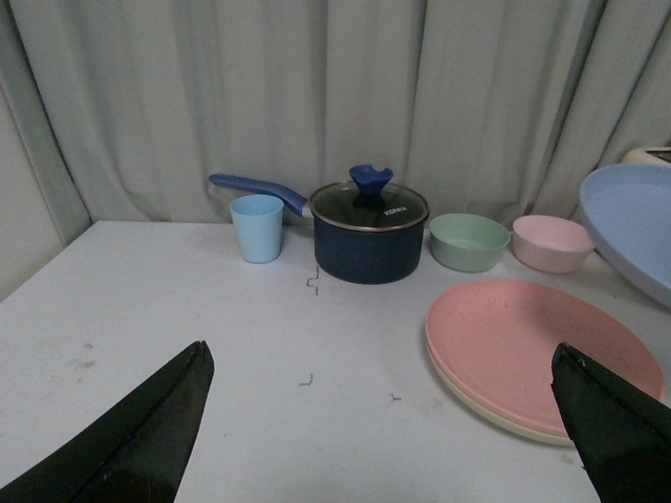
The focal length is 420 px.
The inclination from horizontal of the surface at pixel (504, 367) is 1°.
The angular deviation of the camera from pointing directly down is 60°.
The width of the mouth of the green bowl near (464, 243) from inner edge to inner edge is 11.3 cm.
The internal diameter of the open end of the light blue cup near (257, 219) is 6.7 cm.
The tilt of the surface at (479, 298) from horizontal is 39°.
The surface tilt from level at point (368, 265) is 85°.
